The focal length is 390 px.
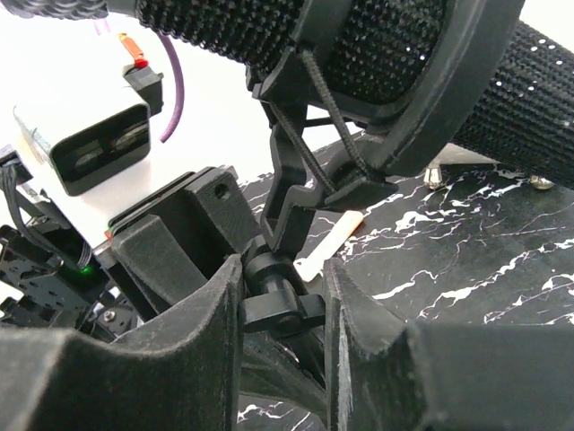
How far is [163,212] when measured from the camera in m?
0.180

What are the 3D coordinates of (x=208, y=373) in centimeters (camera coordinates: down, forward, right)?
(3.5, 8.6, -1.7)

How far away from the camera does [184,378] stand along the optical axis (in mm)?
70

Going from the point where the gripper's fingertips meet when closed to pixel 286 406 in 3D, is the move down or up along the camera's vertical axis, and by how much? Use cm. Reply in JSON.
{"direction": "down", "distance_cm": 15.6}

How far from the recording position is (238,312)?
0.401ft

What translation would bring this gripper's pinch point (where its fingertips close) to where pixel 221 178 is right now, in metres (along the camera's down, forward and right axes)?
(-0.037, 0.038, -0.032)

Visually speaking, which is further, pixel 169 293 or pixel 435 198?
pixel 435 198

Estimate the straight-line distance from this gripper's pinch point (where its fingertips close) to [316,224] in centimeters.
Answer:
38.7

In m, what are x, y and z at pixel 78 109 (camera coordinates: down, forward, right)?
(-0.040, 0.150, -0.078)

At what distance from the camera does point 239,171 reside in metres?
0.694

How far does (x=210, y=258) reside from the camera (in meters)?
0.194

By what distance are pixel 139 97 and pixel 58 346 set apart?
138 mm

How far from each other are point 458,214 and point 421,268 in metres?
0.092

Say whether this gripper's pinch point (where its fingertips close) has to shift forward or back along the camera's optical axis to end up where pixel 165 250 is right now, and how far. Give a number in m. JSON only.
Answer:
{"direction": "forward", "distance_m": 0.021}

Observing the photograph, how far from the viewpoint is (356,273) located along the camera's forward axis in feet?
1.455

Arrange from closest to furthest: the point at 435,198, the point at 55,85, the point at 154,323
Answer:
the point at 154,323
the point at 55,85
the point at 435,198

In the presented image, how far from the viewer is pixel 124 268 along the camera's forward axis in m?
0.180

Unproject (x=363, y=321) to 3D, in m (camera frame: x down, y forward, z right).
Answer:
(0.023, 0.082, 0.016)

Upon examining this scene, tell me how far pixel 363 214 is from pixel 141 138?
1.239ft

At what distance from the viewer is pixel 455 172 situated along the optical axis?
51.1cm

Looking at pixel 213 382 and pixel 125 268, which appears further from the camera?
pixel 125 268

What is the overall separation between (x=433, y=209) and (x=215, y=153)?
0.373 meters

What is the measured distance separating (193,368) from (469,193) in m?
0.472

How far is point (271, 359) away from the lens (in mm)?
165

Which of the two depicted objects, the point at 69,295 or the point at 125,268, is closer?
the point at 125,268

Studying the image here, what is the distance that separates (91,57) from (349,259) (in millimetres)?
361

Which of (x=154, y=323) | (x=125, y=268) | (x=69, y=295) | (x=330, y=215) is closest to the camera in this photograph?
(x=154, y=323)
